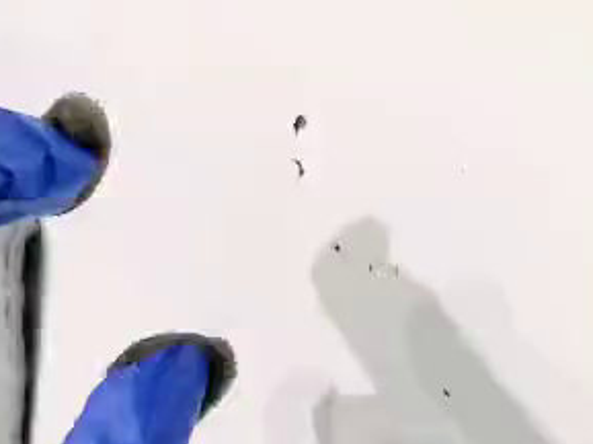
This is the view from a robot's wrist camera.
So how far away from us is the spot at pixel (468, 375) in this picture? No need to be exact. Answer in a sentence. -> Along the camera's viewing axis, the spot at pixel (468, 375) is 0.13m out.
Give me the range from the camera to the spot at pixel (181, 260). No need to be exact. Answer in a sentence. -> The spot at pixel (181, 260) lies at roughly 0.21m from the camera.
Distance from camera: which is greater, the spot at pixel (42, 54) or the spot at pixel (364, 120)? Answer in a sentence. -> Between the spot at pixel (364, 120) and the spot at pixel (42, 54), the one that lies farther from the camera is the spot at pixel (42, 54).
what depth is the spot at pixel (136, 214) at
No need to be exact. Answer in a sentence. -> Measured from the camera, the spot at pixel (136, 214) is 0.23m away.
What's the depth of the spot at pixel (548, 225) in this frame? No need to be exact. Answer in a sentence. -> The photo places the spot at pixel (548, 225) at a depth of 0.12m.
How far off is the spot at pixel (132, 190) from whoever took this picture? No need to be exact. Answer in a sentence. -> From the lens, the spot at pixel (132, 190) is about 0.24m away.
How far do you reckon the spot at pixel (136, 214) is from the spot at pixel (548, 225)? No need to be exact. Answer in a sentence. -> The distance from the spot at pixel (136, 214) to the spot at pixel (548, 225) is 0.13m.
